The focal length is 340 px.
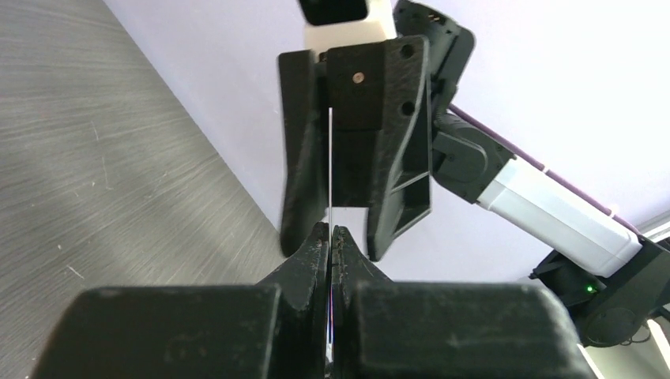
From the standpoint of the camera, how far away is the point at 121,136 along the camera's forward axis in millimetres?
424

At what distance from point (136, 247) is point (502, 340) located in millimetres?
396

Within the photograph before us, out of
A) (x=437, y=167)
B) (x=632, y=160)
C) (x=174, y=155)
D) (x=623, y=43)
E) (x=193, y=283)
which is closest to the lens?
(x=437, y=167)

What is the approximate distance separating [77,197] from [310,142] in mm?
276

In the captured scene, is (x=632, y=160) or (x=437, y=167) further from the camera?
(x=632, y=160)

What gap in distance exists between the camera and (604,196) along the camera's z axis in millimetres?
631

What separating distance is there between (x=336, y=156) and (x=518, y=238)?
2.068ft

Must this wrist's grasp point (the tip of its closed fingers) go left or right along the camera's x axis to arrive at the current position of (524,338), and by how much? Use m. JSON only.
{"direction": "right", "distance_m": 0.020}

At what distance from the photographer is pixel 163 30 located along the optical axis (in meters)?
0.59

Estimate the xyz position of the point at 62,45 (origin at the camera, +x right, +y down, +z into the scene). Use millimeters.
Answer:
(-338, -181, 418)

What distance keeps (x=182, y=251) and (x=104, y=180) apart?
11.6cm

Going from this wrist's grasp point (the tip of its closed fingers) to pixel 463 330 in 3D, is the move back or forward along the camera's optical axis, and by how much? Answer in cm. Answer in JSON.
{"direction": "back", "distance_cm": 11.8}

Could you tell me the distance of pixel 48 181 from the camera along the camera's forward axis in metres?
0.31

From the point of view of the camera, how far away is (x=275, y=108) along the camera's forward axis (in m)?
0.63

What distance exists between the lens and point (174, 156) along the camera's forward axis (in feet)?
1.65

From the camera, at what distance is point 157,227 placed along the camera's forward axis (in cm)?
39.8

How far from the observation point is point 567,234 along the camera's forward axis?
1.079 ft

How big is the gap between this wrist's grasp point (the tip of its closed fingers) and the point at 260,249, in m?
0.46

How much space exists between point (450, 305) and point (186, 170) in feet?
1.76

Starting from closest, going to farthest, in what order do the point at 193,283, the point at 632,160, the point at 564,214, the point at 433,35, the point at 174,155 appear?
1. the point at 433,35
2. the point at 564,214
3. the point at 193,283
4. the point at 174,155
5. the point at 632,160

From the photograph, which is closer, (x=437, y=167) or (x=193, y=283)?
(x=437, y=167)

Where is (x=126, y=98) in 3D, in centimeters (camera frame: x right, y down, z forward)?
(-29.3, -13.1, 47.6)

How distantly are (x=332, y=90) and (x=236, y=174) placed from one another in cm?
49.2

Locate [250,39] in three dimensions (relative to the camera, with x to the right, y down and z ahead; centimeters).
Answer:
(-14.6, -26.5, 59.3)

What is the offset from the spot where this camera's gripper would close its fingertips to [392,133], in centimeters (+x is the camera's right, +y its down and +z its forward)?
(3.1, -4.7, 2.1)

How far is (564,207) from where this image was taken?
0.32 metres
